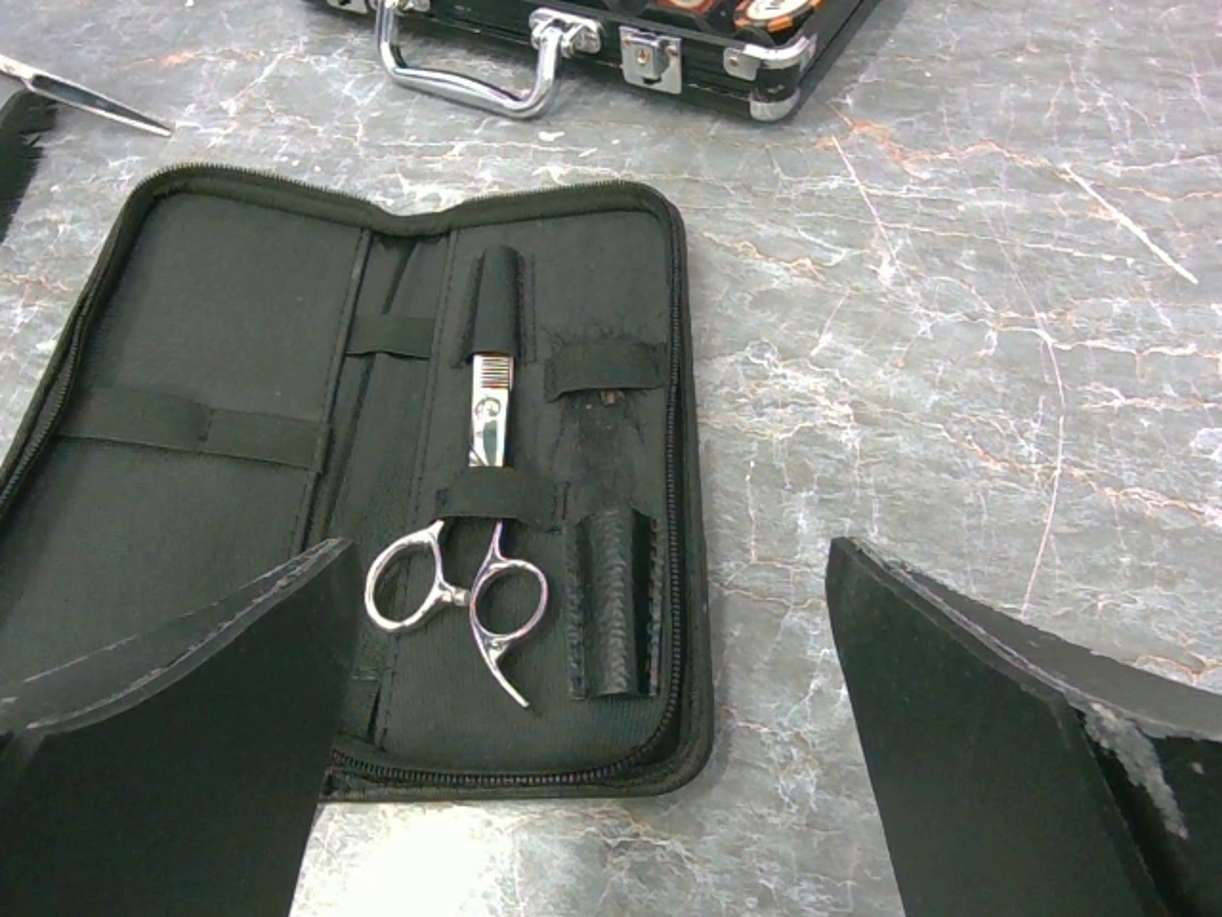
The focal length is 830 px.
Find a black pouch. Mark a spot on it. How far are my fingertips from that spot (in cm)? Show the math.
Where the fingertips would meet: pixel (594, 556), depth ≈ 14.9 cm
Black pouch: pixel (249, 421), depth ≈ 26.9 cm
Forward = object depth − fingertip depth = 26.9 − 14.9 = 12.0 cm
Right of the fingertips ≈ -11.4 cm
Down from the fingertips ≈ -3.0 cm
Total distance = √(forward² + right² + down²) = √(12.0² + (-11.4)² + (-3.0)²) = 16.8 cm
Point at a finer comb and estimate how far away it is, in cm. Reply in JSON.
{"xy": [0, 170], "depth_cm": 40.0}
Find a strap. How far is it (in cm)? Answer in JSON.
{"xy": [119, 415], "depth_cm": 25.6}
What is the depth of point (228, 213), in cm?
31.0
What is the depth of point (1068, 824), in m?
0.073
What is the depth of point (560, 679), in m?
0.222
